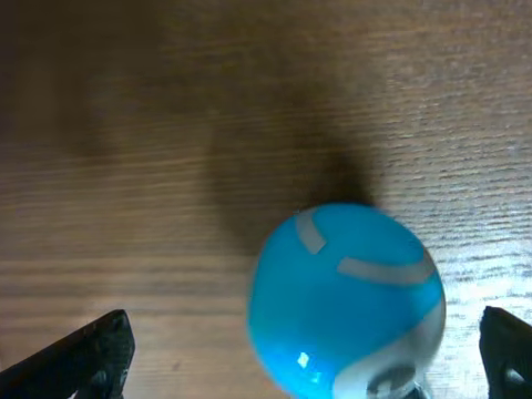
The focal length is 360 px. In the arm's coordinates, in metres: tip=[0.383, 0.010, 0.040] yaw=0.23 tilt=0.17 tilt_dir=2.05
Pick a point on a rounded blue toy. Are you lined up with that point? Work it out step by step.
Rounded blue toy: pixel (347, 303)
Going straight down, the gripper lands at: (295, 330)
Gap right in the image ≈ 0.013 m
Gap up in the image ≈ 0.011 m
Image right, in the arm's axes = (cos(yaw), sin(yaw)) = (cos(0.23), sin(0.23)) = (0.974, 0.228)
Image up, in the arm's axes = (-sin(yaw), cos(yaw)) = (-0.228, 0.974)
Move = gap right × image right + gap up × image up = 0.013 × (0.974, 0.228) + 0.011 × (-0.228, 0.974) = (0.010, 0.014) m
New position = tip + move = (0.383, 0.010) + (0.010, 0.014) = (0.393, 0.024) m
Distance to move = √(0.010² + 0.014²) = 0.017 m
Lined up (within 0.02 m)? 0.017 < 0.02, so yes
